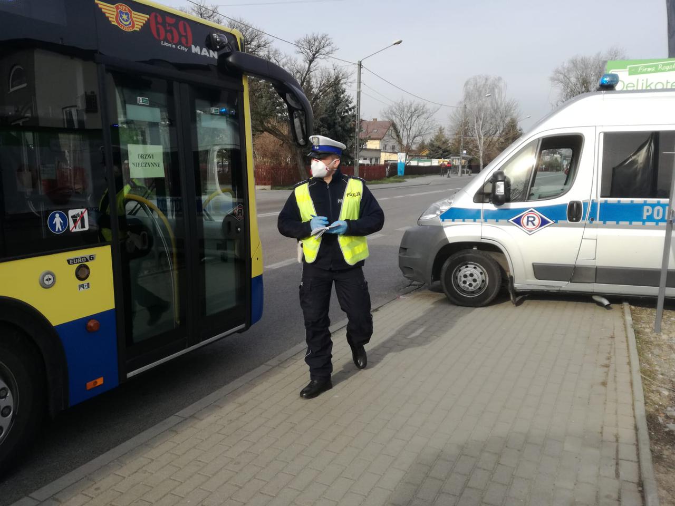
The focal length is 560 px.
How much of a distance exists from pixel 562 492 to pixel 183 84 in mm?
3619

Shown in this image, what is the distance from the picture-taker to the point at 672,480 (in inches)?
122

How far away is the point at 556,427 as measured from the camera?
3.70 m

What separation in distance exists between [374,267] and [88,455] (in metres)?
6.77

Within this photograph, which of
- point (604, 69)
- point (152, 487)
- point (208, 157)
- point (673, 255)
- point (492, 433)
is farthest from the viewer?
point (604, 69)

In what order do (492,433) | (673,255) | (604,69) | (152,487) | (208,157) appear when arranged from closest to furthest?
(152,487) < (492,433) < (208,157) < (673,255) < (604,69)

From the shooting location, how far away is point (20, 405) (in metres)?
3.17

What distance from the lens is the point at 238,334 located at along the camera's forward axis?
594 centimetres

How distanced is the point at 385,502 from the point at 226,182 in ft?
9.16

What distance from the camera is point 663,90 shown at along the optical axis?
611 cm

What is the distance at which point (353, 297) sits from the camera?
167 inches

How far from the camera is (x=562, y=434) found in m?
3.61

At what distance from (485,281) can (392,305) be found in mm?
1174

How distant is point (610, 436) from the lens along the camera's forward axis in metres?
3.57

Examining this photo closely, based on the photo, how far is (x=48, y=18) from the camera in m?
3.16

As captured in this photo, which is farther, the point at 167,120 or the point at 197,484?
the point at 167,120

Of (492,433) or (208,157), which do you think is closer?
(492,433)

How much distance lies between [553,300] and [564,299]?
17 centimetres

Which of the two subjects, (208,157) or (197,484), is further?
(208,157)

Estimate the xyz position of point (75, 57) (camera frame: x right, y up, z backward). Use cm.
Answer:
(-156, 116, -333)

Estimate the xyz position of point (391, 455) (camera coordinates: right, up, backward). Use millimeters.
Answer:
(323, -1210, -3348)

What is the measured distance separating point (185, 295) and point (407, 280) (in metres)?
4.96

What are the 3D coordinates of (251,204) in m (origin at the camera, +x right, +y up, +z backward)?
(-0.75, 0.42, -4.85)
